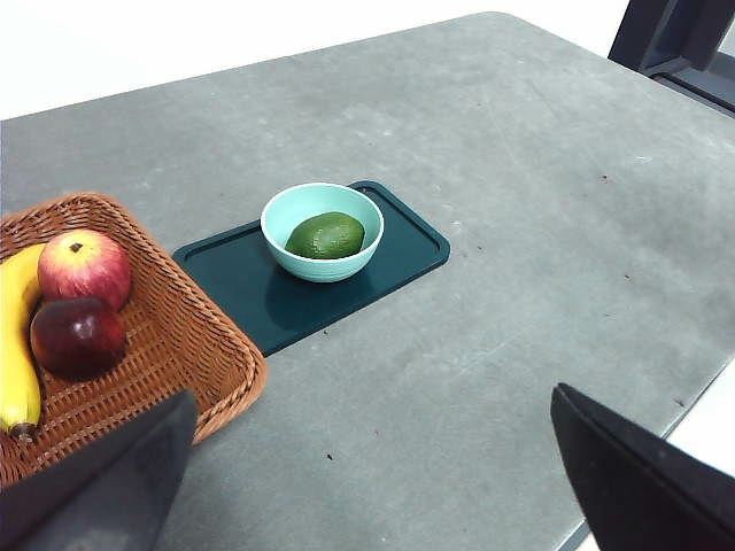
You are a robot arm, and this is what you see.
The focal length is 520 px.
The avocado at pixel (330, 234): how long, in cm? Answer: 7.2 cm
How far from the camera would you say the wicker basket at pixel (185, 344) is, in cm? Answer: 43.4 cm
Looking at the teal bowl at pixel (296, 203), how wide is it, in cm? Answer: 11.7 cm
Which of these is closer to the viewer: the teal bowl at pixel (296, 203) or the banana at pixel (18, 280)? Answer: the banana
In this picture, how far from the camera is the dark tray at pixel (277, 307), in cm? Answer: 49.9 cm
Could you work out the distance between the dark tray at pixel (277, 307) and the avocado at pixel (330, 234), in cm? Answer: 8.6 cm
